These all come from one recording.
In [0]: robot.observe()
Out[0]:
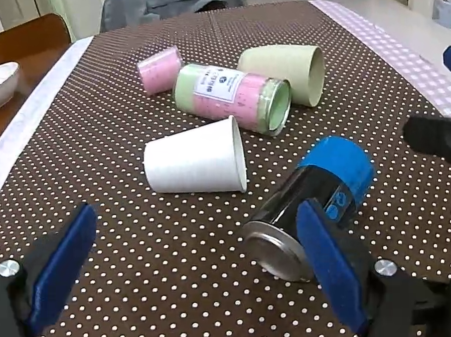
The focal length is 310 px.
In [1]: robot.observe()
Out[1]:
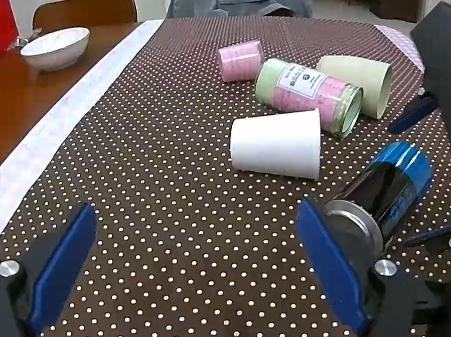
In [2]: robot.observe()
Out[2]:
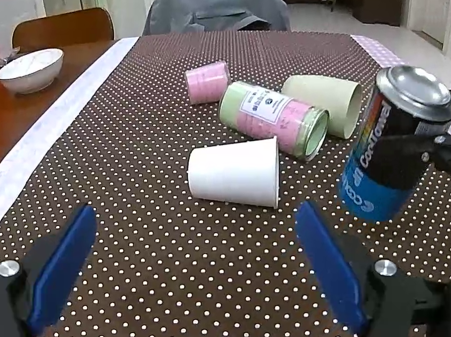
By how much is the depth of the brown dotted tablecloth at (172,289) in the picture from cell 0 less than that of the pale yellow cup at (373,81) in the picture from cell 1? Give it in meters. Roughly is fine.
0.12 meters
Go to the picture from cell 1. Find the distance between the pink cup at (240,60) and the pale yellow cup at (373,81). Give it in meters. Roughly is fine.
0.20 meters
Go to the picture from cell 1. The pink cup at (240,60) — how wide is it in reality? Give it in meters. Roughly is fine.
0.07 meters
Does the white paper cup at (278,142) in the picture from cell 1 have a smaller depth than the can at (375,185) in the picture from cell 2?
no
